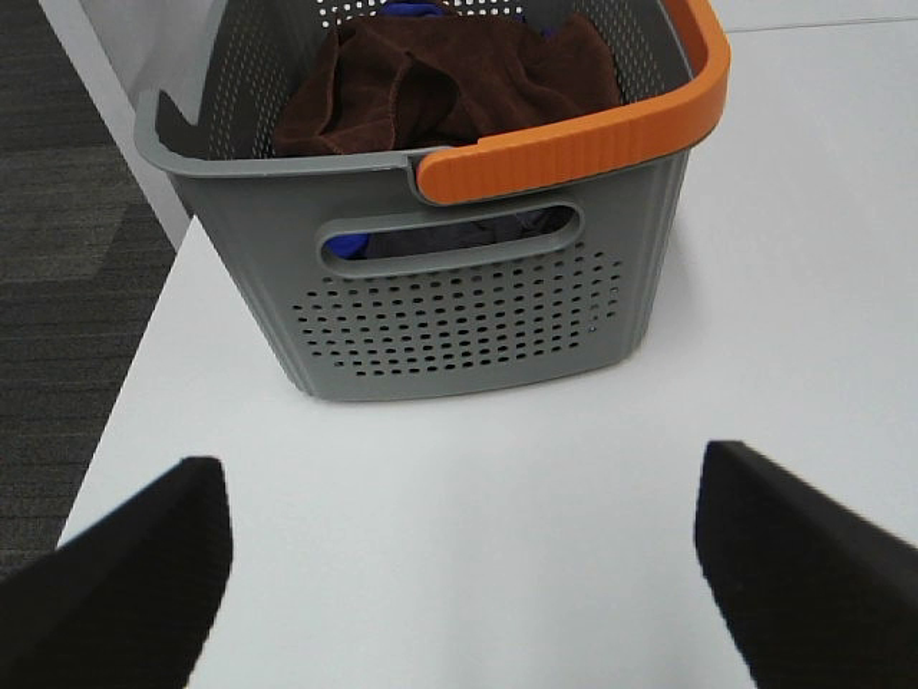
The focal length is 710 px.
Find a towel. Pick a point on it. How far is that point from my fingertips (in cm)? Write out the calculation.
Where the fingertips would meet: at (455, 499), depth ~ 12.1 cm
Towel: at (446, 79), depth ~ 46.5 cm
Forward = object depth - fingertip depth = 46.5 - 12.1 = 34.4 cm
Right of the fingertips ~ -0.6 cm
Down from the fingertips ~ -18.4 cm
Distance = sqrt(forward**2 + right**2 + down**2) = sqrt(34.4**2 + (-0.6)**2 + (-18.4)**2) = 39.0 cm
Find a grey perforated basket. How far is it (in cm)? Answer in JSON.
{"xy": [474, 307], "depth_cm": 36.2}
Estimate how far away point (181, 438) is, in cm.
43.2
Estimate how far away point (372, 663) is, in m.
0.337
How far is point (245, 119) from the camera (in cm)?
47.0
